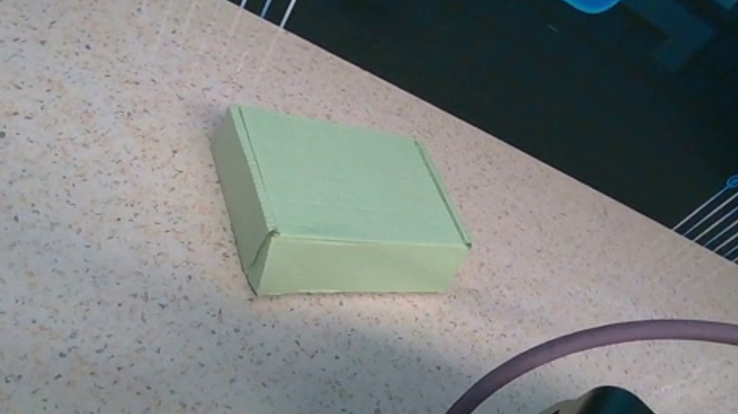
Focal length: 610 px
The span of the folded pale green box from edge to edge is 153 mm.
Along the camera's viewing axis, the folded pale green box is 367 mm out.
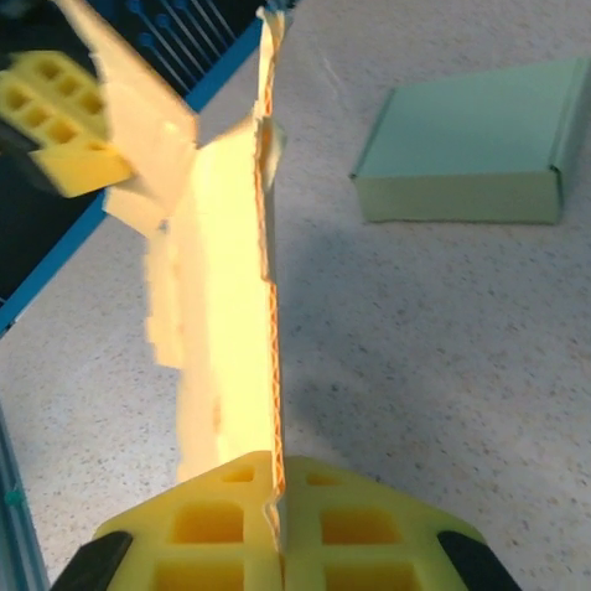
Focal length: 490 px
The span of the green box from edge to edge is 153 mm.
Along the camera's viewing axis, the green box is 341 mm out.
